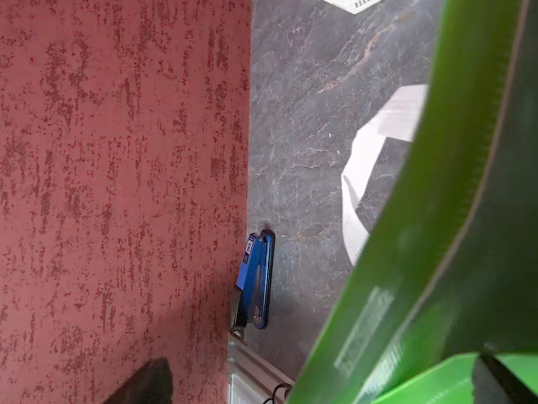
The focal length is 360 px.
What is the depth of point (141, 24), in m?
0.62
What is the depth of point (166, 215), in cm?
64.1
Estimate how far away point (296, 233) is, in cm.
54.7
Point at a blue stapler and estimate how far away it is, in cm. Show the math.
Pixel: (256, 262)
Endpoints: (250, 317), (258, 234)
Apparent size = sqrt((258 - 250)**2 + (317 - 234)**2) = 83 px
Physical size ~ 13.3 cm
Distance = focal length * physical size / apparent size = 360 * 13.3 / 83 = 57.7 cm
